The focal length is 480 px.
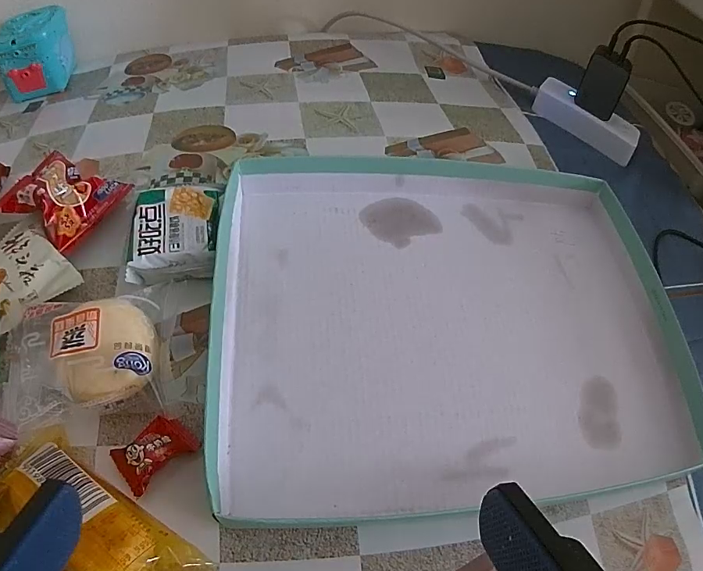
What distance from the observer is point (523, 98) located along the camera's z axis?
0.479m

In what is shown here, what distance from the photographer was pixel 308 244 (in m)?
0.311

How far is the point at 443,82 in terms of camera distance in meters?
0.472

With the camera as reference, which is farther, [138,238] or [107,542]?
[138,238]

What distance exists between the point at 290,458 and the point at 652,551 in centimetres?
22.2

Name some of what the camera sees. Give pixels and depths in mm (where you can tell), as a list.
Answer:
- small red candy (155, 453): 206 mm
- round pale bun (105, 359): 206 mm
- tray (650, 277): 303 mm
- crinkled yellow transparent wrapper (112, 535)

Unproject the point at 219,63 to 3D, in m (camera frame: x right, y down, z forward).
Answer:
(-0.131, -0.241, 0.462)

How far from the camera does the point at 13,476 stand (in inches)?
6.40

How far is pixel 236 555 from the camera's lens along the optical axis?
19.5cm

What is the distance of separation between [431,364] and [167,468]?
15.4cm

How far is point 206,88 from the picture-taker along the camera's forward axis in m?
0.431

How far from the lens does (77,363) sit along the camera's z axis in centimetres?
20.3

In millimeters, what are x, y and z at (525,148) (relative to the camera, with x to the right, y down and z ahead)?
(162, -127, 412)

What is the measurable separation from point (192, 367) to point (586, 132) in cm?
43.3

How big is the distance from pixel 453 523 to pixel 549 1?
625 millimetres

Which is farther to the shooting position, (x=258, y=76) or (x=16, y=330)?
(x=258, y=76)

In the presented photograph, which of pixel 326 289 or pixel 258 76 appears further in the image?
pixel 258 76

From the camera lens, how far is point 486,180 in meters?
0.350
